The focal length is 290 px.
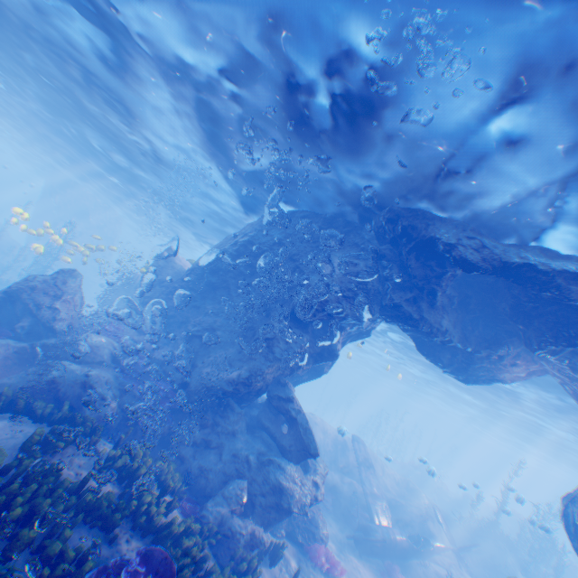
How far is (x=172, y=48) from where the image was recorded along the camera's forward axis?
8.81 metres

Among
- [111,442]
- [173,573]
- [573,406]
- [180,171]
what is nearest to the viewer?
[173,573]

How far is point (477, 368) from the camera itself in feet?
39.9

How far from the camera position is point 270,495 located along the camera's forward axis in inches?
404

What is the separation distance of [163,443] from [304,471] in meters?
5.76

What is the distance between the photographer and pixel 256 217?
1742 centimetres

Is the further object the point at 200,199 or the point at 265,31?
the point at 200,199

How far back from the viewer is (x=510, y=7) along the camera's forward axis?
4.51m

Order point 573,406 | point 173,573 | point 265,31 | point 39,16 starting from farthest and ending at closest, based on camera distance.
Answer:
1. point 573,406
2. point 39,16
3. point 265,31
4. point 173,573

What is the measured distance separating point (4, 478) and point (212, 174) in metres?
13.7

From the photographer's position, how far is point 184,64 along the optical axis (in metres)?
9.15

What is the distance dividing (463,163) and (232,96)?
722 cm

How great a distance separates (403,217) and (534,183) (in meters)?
3.62

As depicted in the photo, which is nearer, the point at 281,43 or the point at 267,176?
the point at 281,43

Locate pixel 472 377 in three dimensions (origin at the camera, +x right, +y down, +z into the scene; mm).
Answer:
(8183, 3920, 12867)

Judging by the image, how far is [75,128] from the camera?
19.7m

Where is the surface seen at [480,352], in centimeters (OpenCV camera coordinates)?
(741, 246, 1116)

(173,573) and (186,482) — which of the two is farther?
(186,482)

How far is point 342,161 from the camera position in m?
9.41

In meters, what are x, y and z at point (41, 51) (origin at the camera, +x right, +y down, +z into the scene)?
(-11.05, -10.61, 12.88)

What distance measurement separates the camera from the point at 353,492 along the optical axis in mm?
19453

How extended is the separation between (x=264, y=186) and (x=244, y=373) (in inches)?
332

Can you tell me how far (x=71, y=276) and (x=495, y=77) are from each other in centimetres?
1596
